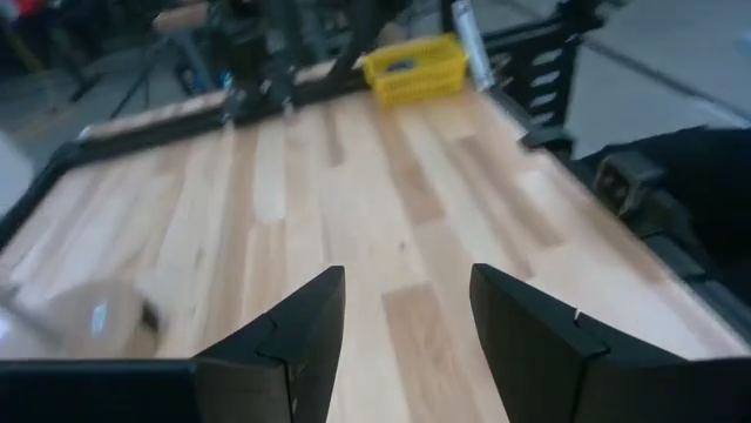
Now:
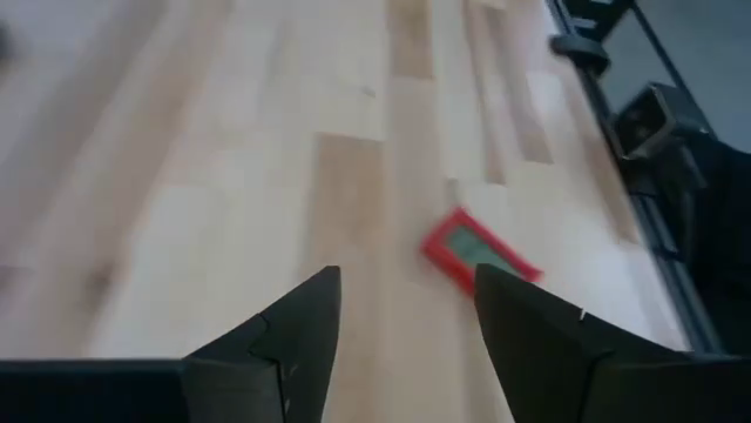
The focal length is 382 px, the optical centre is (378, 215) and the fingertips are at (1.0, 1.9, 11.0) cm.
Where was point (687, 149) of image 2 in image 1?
[662, 191]
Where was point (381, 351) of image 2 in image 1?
out of view
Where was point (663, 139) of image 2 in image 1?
[637, 192]
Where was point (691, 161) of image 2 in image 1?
[668, 200]
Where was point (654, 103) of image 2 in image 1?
[615, 171]
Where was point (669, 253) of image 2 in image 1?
[698, 276]
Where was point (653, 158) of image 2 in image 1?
[639, 206]
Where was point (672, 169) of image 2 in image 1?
[659, 210]
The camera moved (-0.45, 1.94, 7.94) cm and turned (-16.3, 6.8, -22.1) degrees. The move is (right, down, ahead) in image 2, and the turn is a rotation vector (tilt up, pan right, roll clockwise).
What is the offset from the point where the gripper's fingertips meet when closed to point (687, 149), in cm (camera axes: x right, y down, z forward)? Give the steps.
Match in image 1: (662, 191)
Lens distortion: small
With the camera's turn undone = (662, 191) rotated by (16.3, -6.8, 22.1) degrees = (611, 183)
Parallax in x = 611 - 687 = -76 px
Pixels from centre = 611 - 378 = 233 px
Depth = (focal length · move right - pixels from centre · move ahead) / parallax = (382 · (-0.45) - 233 · 7.94) / (-76) = (-171.9 - 1850.02) / (-76) = -2021.92 / (-76) = 26.6 cm
Right of the camera ≈ 21.9 cm
Down from the camera ≈ -4.6 cm
Offset = (right, down, depth) - fingertips = (21.9, -4.6, 26.6) - (1.0, 1.9, 11.0) = (20.9, -6.5, 15.6) cm
Is that point where the fingertips would close? no
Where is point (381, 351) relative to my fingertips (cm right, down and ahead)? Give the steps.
Match in image 1: out of view, so can't triangulate
Estimated depth ≈ 19.2 cm
Right of the camera = (x - centre x) · depth / focal length = (381 - 378) · 19.2 / 382 = 0.2 cm
Down from the camera = (y - centre y) · depth / focal length = (351 - 215) · 19.2 / 382 = 6.8 cm
Offset = (right, down, depth) - fingertips = (0.2, 6.8, 19.2) - (1.0, 1.9, 11.0) = (-0.8, 4.9, 8.2) cm
Is that point where the fingertips would close? no
